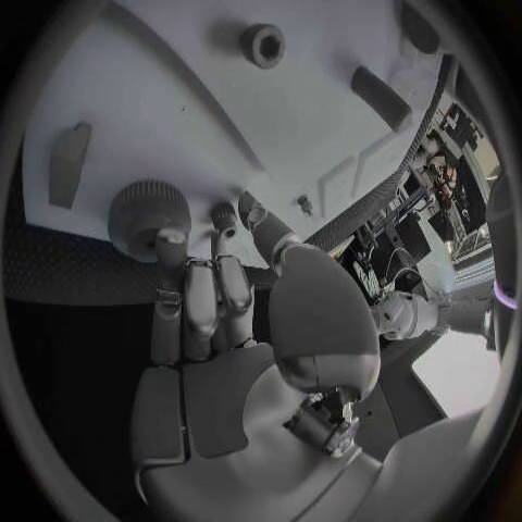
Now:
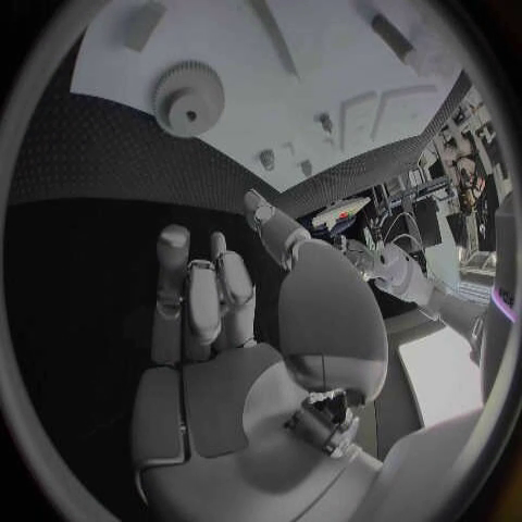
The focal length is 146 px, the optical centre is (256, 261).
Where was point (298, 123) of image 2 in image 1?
[275, 212]
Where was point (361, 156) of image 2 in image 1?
[342, 212]
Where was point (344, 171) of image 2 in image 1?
[327, 230]
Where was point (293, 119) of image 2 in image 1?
[269, 211]
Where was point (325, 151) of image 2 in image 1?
[307, 224]
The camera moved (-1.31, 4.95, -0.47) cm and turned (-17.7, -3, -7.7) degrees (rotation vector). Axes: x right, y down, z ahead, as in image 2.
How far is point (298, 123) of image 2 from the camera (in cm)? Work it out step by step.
Match in image 1: (275, 212)
Lens distortion: too large to triangulate
Depth: about 15.1 cm
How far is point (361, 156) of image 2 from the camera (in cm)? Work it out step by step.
Match in image 1: (342, 212)
Lens distortion: too large to triangulate
Depth: about 25.6 cm
